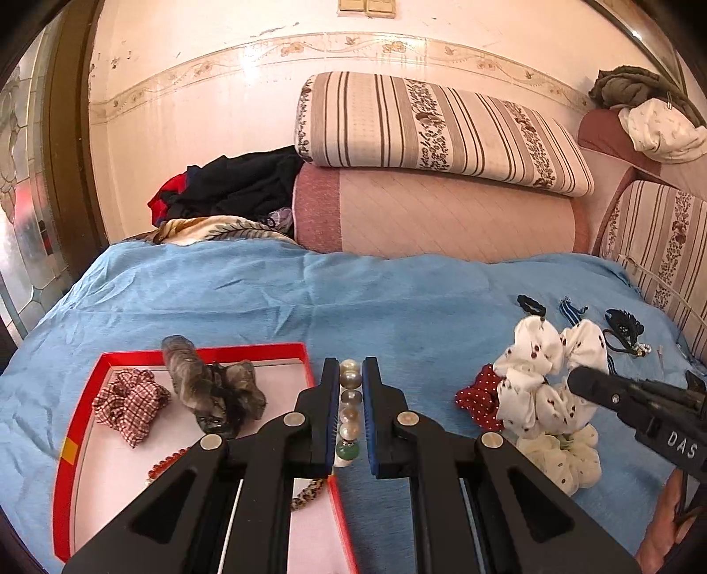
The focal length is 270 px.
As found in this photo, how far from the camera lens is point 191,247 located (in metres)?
0.49

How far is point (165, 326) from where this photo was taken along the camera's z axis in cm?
32.1

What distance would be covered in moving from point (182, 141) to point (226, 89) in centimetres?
23.0

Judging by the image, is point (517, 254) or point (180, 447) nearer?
point (180, 447)

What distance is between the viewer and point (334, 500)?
154 millimetres

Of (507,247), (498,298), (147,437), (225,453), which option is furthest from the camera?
(507,247)

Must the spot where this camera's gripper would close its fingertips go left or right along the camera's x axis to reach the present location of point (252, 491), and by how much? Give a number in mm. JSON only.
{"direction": "left", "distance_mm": 23}

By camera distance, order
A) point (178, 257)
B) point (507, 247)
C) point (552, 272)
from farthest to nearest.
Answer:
1. point (507, 247)
2. point (552, 272)
3. point (178, 257)

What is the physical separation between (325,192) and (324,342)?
343 millimetres

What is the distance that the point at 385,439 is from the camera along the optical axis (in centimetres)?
7.2

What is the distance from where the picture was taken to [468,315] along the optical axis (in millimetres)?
361

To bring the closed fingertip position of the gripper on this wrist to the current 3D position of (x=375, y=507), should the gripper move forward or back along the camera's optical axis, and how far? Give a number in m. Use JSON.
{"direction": "forward", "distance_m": 0.029}

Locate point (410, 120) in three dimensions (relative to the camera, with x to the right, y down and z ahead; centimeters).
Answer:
(11.7, -35.0, 45.2)

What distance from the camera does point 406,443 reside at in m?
0.07

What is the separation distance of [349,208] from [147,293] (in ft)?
1.39

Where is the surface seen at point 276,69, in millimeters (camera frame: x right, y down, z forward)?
(-221, -669, 570)

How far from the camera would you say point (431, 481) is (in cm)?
5.3

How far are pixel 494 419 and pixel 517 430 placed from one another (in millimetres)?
84

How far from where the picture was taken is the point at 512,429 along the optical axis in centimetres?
13.1

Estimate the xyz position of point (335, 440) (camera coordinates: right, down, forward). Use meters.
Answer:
(-0.005, 0.046, 0.077)

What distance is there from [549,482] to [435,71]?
2.983ft

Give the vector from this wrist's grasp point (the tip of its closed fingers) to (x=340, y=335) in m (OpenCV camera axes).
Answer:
(-0.014, 0.014, 0.200)

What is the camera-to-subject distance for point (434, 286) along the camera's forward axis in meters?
0.43

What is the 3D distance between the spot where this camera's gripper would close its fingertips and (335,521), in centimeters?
13.2

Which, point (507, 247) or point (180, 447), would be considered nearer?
point (180, 447)

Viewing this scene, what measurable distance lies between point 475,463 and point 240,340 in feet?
1.00

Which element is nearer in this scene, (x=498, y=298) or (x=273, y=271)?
(x=498, y=298)
